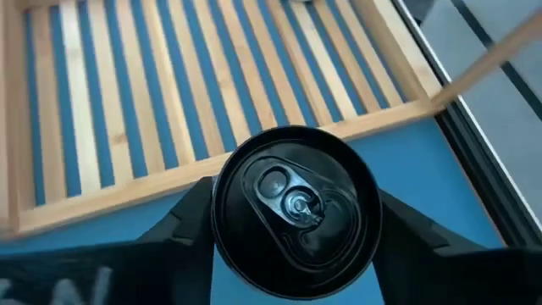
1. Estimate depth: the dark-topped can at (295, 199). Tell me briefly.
Maybe 91 millimeters.
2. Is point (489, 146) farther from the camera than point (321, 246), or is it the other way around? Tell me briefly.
Point (489, 146).
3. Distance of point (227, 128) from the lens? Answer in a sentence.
It's 257 millimeters away.
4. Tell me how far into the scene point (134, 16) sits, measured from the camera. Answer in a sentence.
Its depth is about 289 millimeters.
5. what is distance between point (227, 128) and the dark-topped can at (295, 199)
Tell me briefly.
About 178 millimeters, straight-line.
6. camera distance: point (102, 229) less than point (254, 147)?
No
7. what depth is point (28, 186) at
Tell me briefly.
Looks like 218 millimeters.
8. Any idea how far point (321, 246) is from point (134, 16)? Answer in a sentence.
They're about 314 millimeters apart.
